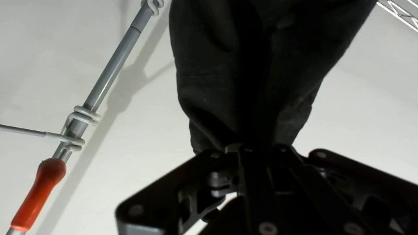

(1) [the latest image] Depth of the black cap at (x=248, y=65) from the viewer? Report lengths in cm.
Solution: The camera is 16.0 cm from the black cap at (x=248, y=65).
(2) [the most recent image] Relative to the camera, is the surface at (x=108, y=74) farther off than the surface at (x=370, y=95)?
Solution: No.
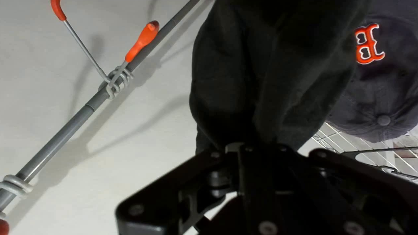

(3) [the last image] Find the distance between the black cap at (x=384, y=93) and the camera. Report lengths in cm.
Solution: That's 31.3 cm.
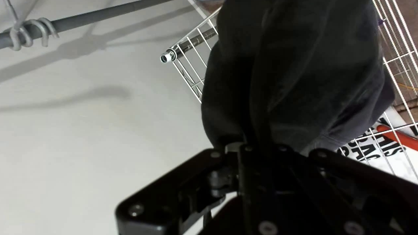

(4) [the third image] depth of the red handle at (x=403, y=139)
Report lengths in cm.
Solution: Around 64.5 cm.
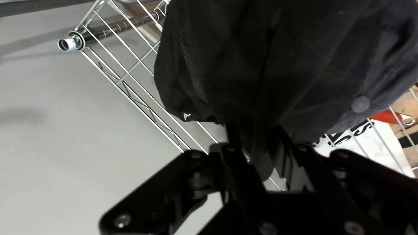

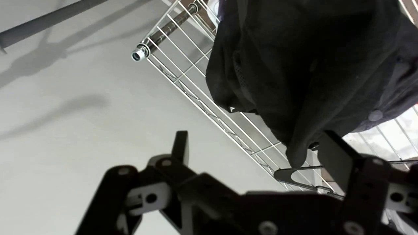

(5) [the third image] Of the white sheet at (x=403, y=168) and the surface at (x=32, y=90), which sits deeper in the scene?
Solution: The white sheet at (x=403, y=168) is the farther one.
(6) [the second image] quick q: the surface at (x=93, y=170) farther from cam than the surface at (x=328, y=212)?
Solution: Yes.
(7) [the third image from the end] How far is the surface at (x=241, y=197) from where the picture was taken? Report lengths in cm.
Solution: Its depth is about 9.0 cm.
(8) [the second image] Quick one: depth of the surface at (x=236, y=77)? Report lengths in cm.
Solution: Its depth is about 15.9 cm.
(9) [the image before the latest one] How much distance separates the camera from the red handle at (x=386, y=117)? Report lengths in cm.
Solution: I'd estimate 58.8 cm.
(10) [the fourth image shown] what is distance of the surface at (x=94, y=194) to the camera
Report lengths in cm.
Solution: Close to 57.1 cm.
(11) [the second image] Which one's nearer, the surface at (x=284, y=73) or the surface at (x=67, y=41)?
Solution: The surface at (x=284, y=73) is closer.
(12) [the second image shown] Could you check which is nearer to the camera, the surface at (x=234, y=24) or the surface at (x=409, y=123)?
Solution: The closer one is the surface at (x=234, y=24).
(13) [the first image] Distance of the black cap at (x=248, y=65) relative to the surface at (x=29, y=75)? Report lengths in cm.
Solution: It's about 71.8 cm.
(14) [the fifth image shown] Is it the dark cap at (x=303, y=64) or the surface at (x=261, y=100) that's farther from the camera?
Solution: Probably the surface at (x=261, y=100).
